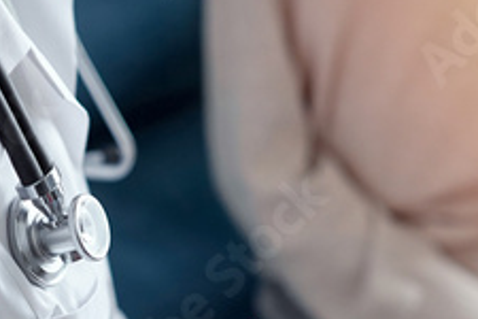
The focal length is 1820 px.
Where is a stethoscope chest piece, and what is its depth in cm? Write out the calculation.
Position in the image: (56, 239)
Edge pixels: (11, 247), (109, 226)
Size in the image = sqrt((109 - 11)**2 + (247 - 226)**2) = 100 px
True size ~ 4.4 cm
Depth = focal length * true size / size in the image = 1820 * 4.4 / 100 = 80.1 cm
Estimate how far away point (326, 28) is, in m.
1.22
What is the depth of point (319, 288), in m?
1.26
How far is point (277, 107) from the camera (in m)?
1.23
